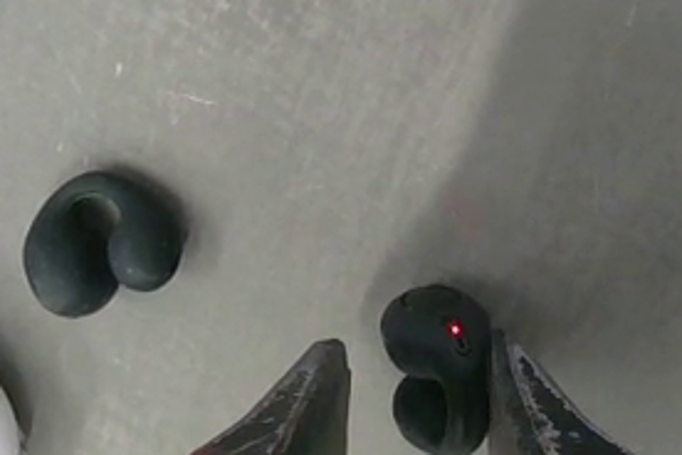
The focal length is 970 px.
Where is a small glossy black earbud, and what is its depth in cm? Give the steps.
Pixel: (105, 233)
Edges: (24, 265), (173, 212)
Size in pixels = sqrt((173 - 24)^2 + (265 - 212)^2) = 158 px
Physical size ≈ 2.6 cm
Distance = focal length * physical size / size in pixels = 970 * 2.6 / 158 = 16.0 cm
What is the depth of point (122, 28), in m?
0.155
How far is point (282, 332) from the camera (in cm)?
16.6
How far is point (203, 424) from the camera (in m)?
0.178
